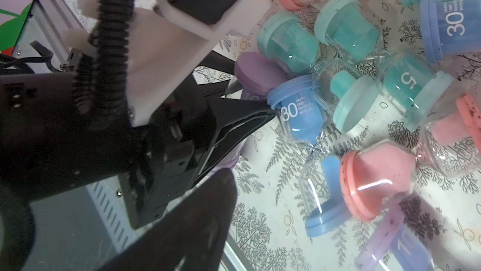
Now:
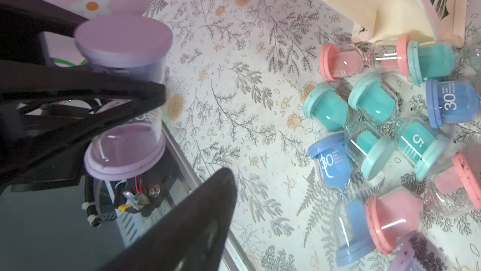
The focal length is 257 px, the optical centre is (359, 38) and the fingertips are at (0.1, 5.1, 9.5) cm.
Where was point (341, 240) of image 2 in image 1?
[312, 205]
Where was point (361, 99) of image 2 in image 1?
[333, 30]
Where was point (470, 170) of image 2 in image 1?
out of view
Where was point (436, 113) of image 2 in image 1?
[435, 41]
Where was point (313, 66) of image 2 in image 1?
out of view
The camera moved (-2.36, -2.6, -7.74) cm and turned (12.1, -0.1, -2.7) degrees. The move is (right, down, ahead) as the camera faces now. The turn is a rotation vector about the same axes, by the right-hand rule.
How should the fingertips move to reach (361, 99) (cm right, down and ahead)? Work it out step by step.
In image 1: (333, 30)
Lens distortion: small
Corrected for the turn = (333, 30) rotated by (-12.1, 0.1, 2.7) degrees = (332, 84)
Disparity in x = 332 - 361 = -29 px
Pixels from centre = 332 - 359 = -27 px
Depth = (focal length * move right - pixels from centre * move ahead) / disparity = (257 * (-2.36) - (-27) * (-7.74)) / (-29) = (-606.52 - 208.98) / (-29) = -815.5 / (-29) = 28.1 cm
Right of the camera ~ 0.2 cm
Down from the camera ~ 6.2 cm
Offset = (right, down, depth) - fingertips = (0.2, 6.2, 28.1) - (0.1, 5.1, 9.5) = (0.1, 1.1, 18.6) cm
Would the fingertips close on that exact spot? no
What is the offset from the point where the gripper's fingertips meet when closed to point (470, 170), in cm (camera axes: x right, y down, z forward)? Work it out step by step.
In image 1: out of view, so can't triangulate
Depth ~ 21.0 cm
Right of the camera ~ 9.1 cm
Down from the camera ~ 10.1 cm
Offset = (right, down, depth) - fingertips = (9.1, 10.1, 21.0) - (0.1, 5.1, 9.5) = (9.0, 5.0, 11.5) cm
Would the fingertips close on that exact spot? no
